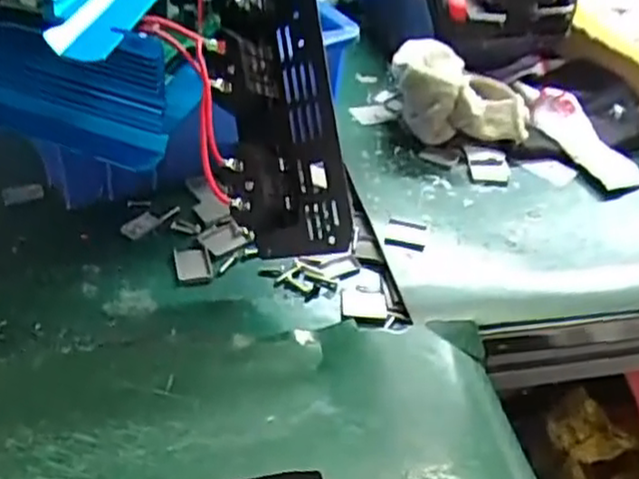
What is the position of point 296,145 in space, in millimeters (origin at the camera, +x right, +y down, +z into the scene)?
(-11, -46, 349)

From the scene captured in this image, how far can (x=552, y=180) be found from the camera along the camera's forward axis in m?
0.463

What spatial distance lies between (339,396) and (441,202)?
155mm

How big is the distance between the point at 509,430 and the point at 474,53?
0.934 ft

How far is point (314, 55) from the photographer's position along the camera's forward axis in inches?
13.34

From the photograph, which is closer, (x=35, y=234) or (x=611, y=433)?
(x=35, y=234)

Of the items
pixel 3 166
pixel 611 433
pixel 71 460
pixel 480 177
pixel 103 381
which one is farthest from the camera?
pixel 611 433

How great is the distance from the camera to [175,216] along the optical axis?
0.399 meters

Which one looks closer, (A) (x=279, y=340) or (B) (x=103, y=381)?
(B) (x=103, y=381)

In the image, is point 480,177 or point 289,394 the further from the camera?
point 480,177

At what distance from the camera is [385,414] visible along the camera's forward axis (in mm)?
314

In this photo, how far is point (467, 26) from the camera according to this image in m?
0.480

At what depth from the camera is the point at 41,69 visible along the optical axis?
1.015 ft

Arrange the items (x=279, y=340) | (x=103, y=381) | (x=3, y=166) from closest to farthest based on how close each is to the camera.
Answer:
(x=103, y=381), (x=279, y=340), (x=3, y=166)

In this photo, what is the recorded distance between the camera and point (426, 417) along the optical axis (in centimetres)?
31.7

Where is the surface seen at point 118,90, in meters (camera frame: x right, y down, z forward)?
(-0.087, -0.064, 0.303)

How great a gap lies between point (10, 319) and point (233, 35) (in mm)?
169

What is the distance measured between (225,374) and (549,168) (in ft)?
0.863

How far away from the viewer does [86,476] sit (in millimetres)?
278

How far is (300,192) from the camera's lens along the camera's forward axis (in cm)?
35.0

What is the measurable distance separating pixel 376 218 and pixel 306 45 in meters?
0.117

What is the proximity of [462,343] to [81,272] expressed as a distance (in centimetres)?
19.5

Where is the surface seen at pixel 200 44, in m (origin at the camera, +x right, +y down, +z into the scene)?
(-0.052, -0.085, 0.308)
